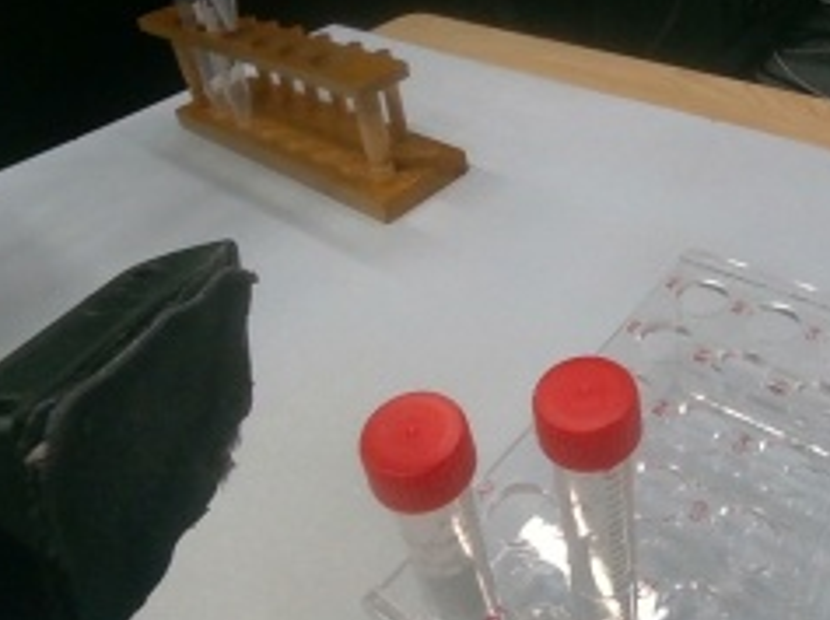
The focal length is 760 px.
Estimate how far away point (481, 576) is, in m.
0.16
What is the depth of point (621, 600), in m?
0.17
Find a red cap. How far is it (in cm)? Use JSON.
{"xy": [586, 415], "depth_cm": 14.3}
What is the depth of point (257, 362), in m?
0.35
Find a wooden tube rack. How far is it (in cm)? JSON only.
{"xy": [323, 131], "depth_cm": 50.6}
